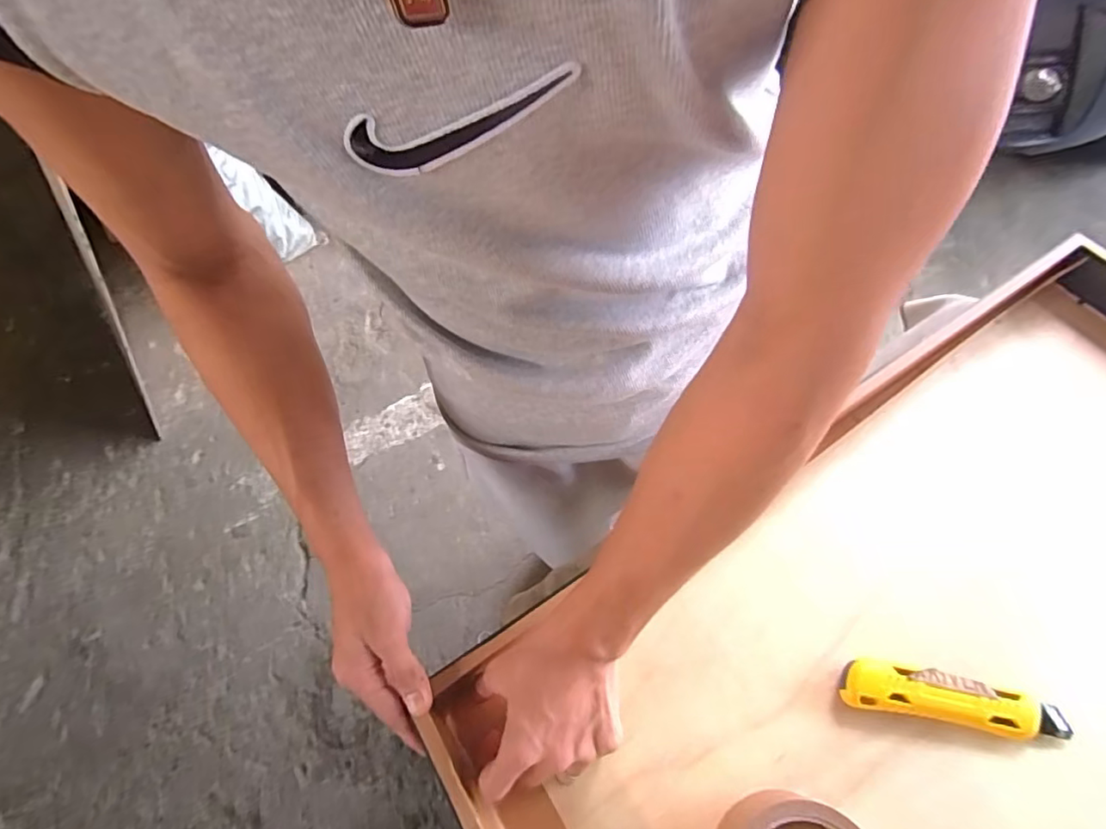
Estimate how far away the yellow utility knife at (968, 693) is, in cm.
40.2
